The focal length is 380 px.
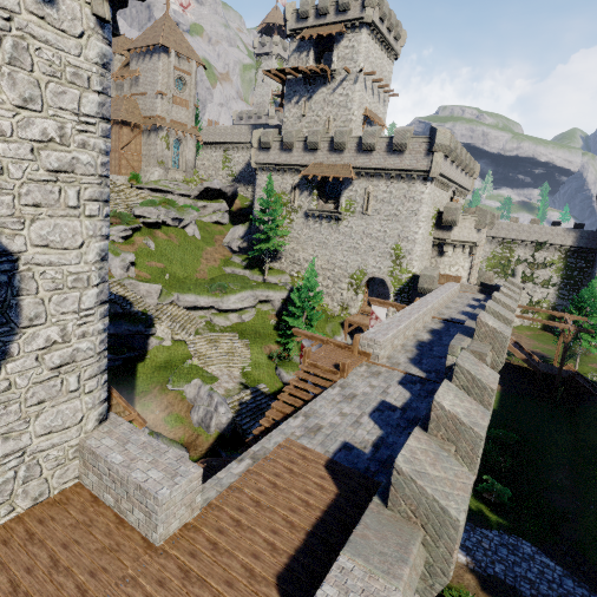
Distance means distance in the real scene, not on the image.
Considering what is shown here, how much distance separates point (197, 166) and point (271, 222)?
3270 cm

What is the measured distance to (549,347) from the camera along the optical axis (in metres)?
53.9

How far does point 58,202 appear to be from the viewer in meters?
6.58

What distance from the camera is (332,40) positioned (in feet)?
137

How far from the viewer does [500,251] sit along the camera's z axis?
6171 cm

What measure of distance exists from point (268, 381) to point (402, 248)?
17232 millimetres

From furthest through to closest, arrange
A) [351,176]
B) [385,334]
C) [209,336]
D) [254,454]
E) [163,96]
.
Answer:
[163,96], [351,176], [209,336], [385,334], [254,454]

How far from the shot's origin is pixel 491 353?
14948 mm

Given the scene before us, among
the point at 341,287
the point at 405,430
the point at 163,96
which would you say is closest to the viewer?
the point at 405,430

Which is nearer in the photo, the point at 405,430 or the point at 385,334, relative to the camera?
the point at 405,430

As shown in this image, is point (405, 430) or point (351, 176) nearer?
point (405, 430)

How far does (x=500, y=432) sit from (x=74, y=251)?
3225 cm

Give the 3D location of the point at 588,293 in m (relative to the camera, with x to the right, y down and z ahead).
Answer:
(30.97, -0.70, 40.27)

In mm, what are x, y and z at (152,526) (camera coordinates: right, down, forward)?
(-2598, 4044, 7033)

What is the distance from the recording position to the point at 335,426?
447 inches

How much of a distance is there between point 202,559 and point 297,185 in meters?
36.9

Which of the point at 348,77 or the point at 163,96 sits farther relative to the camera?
the point at 163,96

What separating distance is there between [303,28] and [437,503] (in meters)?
49.6

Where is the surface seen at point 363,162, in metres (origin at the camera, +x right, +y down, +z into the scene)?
(6.26, -13.10, 35.22)

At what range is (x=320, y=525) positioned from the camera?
309 inches

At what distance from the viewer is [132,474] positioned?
726cm

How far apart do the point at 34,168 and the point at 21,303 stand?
7.56 ft

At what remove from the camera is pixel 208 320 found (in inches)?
1362
